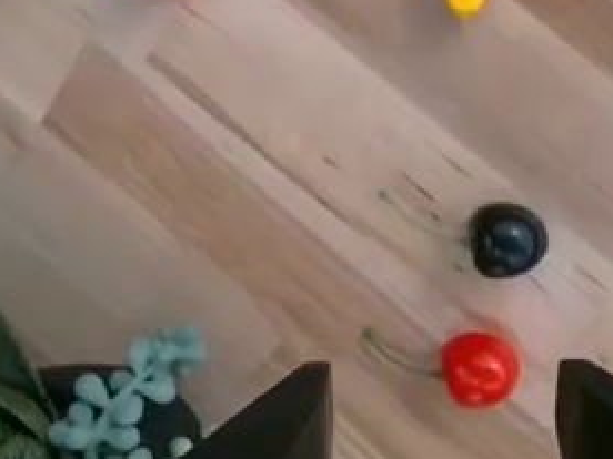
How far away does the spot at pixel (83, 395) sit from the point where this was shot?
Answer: 21.9 cm
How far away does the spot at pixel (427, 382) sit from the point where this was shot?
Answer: 24.9 cm
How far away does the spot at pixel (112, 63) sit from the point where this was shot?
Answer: 26.0 cm
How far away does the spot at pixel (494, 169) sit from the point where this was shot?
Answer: 22.8 cm
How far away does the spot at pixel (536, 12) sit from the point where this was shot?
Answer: 21.5 cm
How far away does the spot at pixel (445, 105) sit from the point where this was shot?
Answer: 22.9 cm
